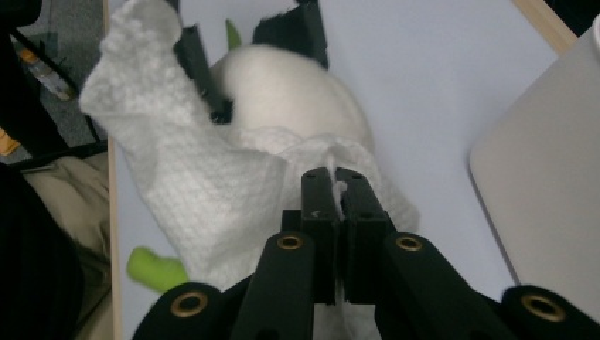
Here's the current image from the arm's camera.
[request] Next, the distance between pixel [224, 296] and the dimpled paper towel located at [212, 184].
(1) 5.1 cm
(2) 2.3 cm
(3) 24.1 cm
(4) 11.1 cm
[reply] 1
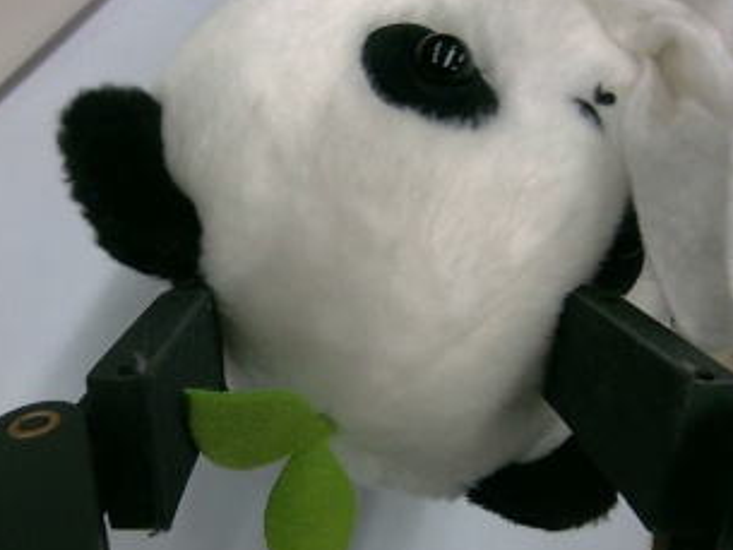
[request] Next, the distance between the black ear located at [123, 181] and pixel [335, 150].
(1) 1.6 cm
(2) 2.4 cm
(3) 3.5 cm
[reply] 3
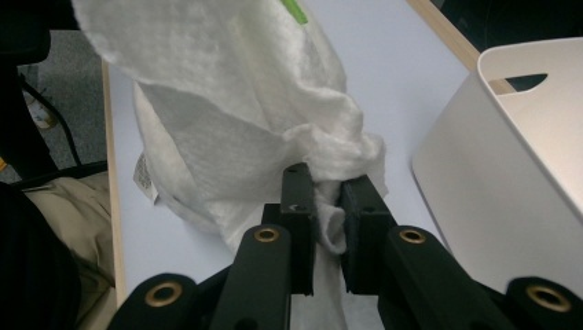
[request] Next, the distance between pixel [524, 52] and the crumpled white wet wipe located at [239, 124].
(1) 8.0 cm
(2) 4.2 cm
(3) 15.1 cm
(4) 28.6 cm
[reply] 4
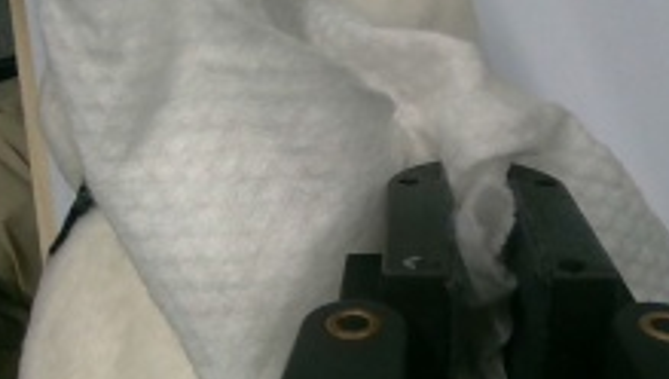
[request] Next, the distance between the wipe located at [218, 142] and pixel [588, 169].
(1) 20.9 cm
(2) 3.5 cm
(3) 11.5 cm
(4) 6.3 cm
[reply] 4
